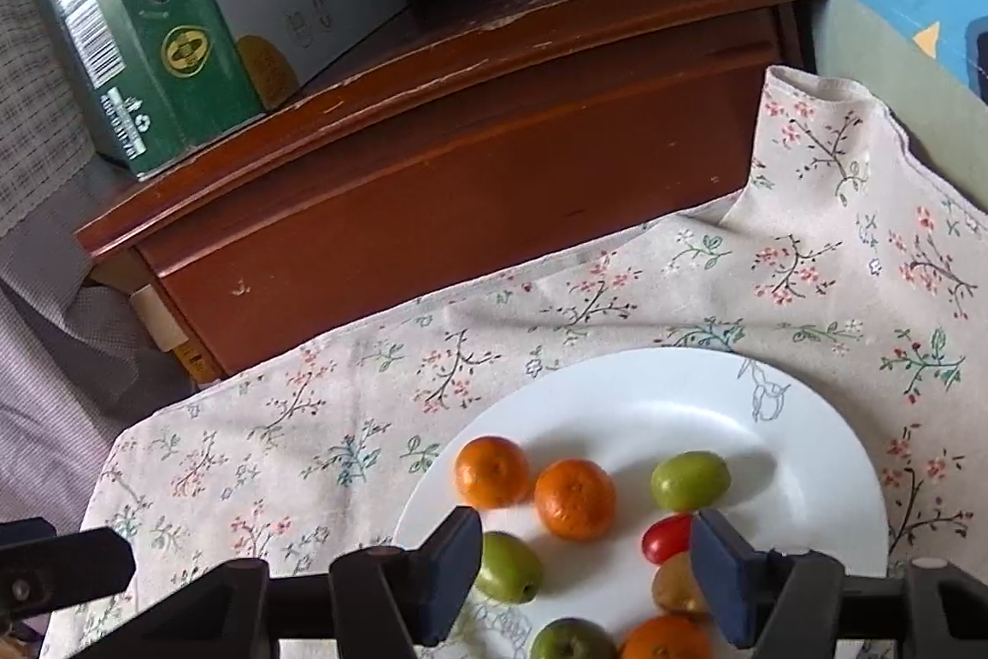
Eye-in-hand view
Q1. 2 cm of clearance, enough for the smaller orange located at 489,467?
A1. no

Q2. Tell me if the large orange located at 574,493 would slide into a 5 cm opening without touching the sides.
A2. yes

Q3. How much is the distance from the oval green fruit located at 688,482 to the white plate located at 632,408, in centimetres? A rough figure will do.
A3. 6 cm

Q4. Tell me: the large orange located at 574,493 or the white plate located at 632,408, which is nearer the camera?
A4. the large orange

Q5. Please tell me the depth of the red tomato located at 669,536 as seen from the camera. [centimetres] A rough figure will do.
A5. 23 cm

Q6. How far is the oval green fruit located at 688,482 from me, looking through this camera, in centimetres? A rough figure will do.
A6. 24 cm

